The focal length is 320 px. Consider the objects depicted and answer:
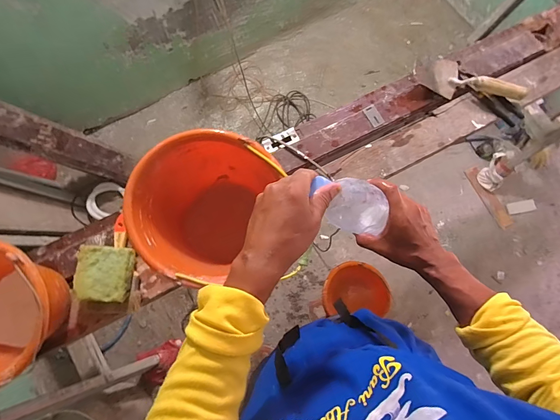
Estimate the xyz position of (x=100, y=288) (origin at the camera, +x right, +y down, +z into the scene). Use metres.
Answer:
(-0.370, 0.162, 0.676)

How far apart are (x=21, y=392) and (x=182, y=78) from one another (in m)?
1.502

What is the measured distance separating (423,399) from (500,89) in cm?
81.1

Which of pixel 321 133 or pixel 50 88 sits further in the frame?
pixel 50 88

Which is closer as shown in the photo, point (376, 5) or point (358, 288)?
point (358, 288)

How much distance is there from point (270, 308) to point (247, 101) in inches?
39.94

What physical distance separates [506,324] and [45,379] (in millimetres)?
1675

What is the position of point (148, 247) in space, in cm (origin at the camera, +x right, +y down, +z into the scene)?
(-22.8, 6.4, 56.5)

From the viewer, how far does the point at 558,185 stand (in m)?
1.506

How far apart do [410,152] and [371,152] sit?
0.095 metres

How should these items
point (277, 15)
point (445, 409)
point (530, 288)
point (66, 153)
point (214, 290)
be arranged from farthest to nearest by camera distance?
1. point (277, 15)
2. point (530, 288)
3. point (66, 153)
4. point (214, 290)
5. point (445, 409)

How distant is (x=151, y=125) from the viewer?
5.397 ft

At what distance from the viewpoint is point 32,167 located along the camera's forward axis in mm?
1551

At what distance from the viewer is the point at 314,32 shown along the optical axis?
179.5 centimetres

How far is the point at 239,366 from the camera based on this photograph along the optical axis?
0.323 meters

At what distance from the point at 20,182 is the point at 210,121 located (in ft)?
2.694

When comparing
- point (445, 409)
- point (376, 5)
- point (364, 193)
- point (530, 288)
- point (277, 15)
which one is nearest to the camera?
point (445, 409)

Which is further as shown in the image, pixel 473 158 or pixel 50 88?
pixel 473 158

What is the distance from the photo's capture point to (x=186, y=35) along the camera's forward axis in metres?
1.412

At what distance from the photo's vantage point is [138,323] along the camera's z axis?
1425 millimetres

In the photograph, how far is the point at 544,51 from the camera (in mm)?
853

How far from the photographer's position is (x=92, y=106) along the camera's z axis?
4.862 ft

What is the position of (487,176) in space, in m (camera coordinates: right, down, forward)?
(0.955, -0.157, 1.436)
